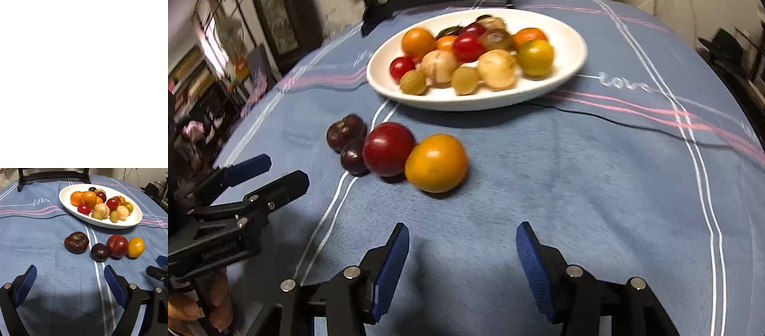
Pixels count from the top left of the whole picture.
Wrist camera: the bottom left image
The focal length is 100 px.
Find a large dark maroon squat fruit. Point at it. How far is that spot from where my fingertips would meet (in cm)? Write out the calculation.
Where the fingertips would meet: at (69, 265), depth ≈ 13.1 cm
Large dark maroon squat fruit: at (76, 242), depth ≈ 16.5 cm
Ahead = object depth - fingertip depth = 16.5 - 13.1 = 3.4 cm
Right of the fingertips ≈ 1.1 cm
Down from the fingertips ≈ -2.9 cm
Straight-line distance = √(ahead² + right² + down²) = √(3.4² + 1.1² + (-2.9)²) = 4.6 cm
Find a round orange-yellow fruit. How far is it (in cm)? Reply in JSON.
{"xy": [135, 247], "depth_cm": 15.2}
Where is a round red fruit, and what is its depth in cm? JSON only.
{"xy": [117, 246], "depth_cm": 14.9}
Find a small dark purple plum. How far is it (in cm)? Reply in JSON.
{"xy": [99, 252], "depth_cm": 15.3}
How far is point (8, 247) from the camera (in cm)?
16.8
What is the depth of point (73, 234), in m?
0.179
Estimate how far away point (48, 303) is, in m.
0.112
